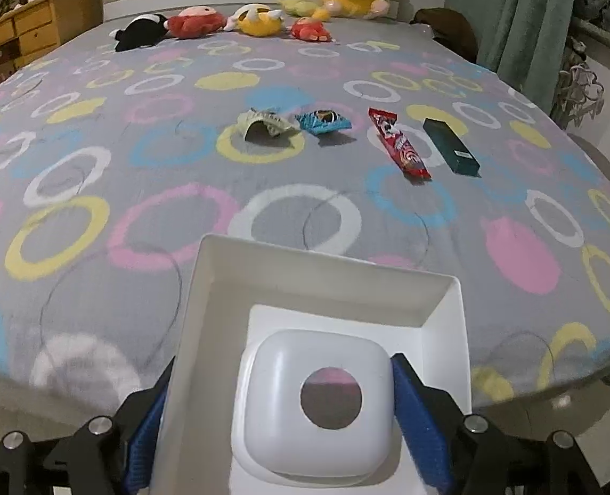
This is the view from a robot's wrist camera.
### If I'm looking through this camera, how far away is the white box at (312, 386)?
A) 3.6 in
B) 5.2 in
A

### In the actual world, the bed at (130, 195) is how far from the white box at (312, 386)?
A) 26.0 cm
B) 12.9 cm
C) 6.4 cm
A

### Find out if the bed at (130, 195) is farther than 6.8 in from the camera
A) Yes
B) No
A

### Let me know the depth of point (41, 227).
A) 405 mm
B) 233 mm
B

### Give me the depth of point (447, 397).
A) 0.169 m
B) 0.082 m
B

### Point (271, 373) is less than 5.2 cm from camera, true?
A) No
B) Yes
A

